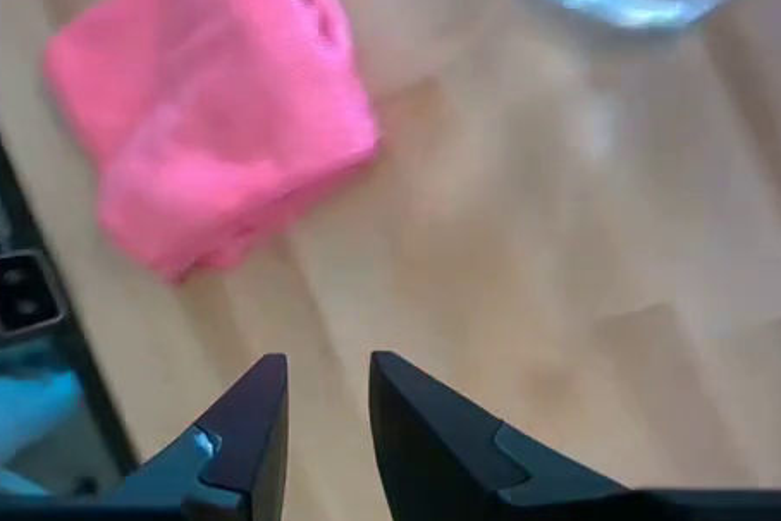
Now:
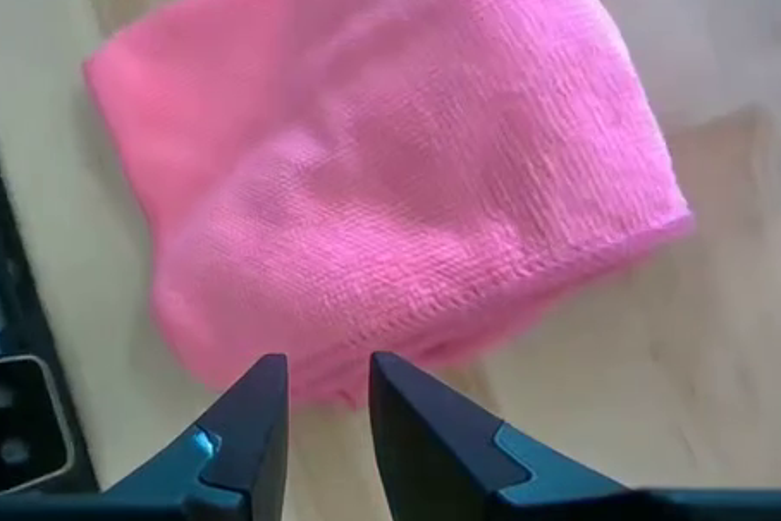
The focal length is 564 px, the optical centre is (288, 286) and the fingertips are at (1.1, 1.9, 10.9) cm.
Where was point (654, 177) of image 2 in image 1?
[343, 130]
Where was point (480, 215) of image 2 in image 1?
[256, 155]
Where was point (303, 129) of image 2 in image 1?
[171, 103]
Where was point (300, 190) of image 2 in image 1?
[171, 142]
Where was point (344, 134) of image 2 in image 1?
[192, 107]
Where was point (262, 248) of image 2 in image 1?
[154, 177]
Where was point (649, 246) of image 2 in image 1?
[340, 168]
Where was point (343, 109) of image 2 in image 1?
[191, 91]
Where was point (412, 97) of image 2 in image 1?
[223, 85]
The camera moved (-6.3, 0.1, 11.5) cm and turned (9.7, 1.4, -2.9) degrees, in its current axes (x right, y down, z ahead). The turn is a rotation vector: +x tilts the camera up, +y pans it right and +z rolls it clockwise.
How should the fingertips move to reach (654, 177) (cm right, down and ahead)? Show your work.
In image 1: (343, 130)
Lens distortion: small
Without the rotation = (343, 130) rotated by (-9.7, -1.4, 2.9) degrees = (333, 232)
Shift in x = 333 - 654 = -321 px
Pixels from centre = 333 - 288 = 45 px
Depth = (focal length · move right - pixels from centre · move ahead) / shift = (564 · (-6.3) - 45 · 11.5) / (-321) = (-3553.2 - 517.5) / (-321) = -4070.7 / (-321) = 12.7 cm
Right of the camera = (x - centre x) · depth / focal length = (654 - 288) · 12.7 / 564 = 8.2 cm
Down from the camera = (y - centre y) · depth / focal length = (177 - 286) · 12.7 / 564 = -2.5 cm
From the fingertips = (right, down, depth) - fingertips = (8.2, -2.5, 12.7) - (1.1, 1.9, 10.9) = (7.1, -4.4, 1.8) cm
Is that point where the fingertips would close? no
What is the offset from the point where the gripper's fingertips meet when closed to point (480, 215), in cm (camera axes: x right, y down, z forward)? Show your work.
In image 1: (256, 155)
Lens distortion: small
Without the rotation = (256, 155) rotated by (-9.7, -1.4, 2.9) degrees = (247, 251)
Shift in x = 247 - 480 = -233 px
Pixels from centre = 247 - 288 = -41 px
Depth = (focal length · move right - pixels from centre · move ahead) / shift = (564 · (-6.3) - (-41) · 11.5) / (-233) = (-3553.2 - (-471.5)) / (-233) = -3081.7 / (-233) = 13.2 cm
Right of the camera = (x - centre x) · depth / focal length = (480 - 288) · 13.2 / 564 = 4.5 cm
Down from the camera = (y - centre y) · depth / focal length = (215 - 286) · 13.2 / 564 = -1.7 cm
From the fingertips = (right, down, depth) - fingertips = (4.5, -1.7, 13.2) - (1.1, 1.9, 10.9) = (3.4, -3.6, 2.3) cm
Is that point where the fingertips would close? no
